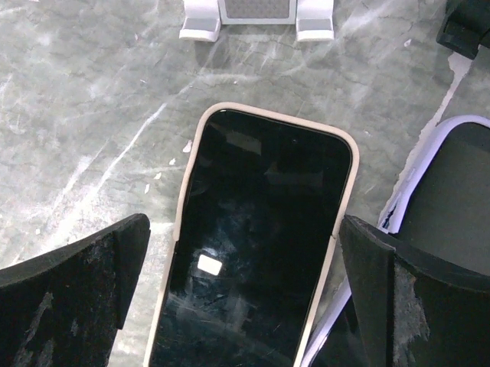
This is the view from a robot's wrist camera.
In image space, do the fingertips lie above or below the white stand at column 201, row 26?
below
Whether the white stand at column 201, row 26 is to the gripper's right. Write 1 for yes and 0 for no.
0
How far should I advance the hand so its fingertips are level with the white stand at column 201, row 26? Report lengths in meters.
0.066
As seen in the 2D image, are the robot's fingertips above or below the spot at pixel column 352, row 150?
below
